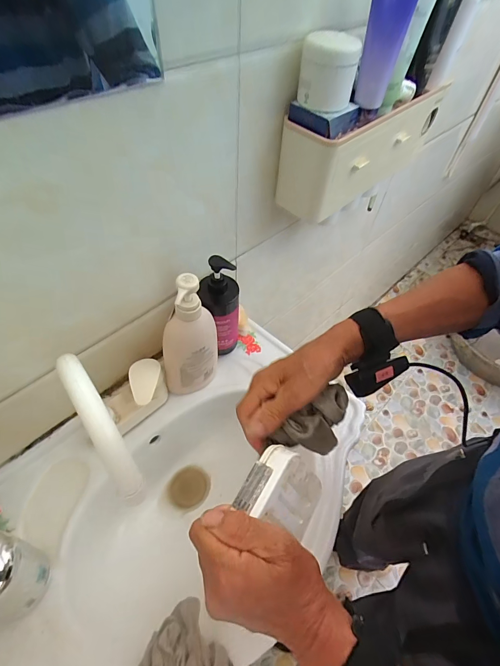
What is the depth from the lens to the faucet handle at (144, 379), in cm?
51.2
